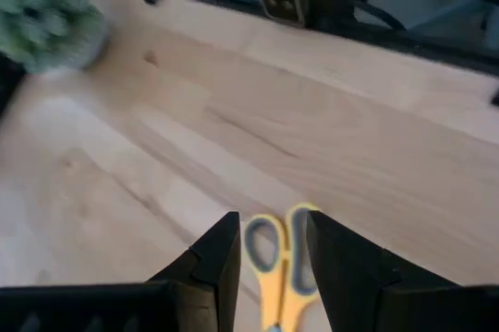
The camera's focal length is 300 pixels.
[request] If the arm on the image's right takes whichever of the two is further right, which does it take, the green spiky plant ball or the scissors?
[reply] The scissors.
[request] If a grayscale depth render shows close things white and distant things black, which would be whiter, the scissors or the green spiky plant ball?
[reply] The scissors.
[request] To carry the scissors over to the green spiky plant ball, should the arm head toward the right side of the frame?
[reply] No.
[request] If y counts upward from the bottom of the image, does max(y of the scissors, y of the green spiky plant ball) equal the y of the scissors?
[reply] No.
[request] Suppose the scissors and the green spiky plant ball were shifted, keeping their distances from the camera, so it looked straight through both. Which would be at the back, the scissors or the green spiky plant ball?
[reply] The green spiky plant ball.
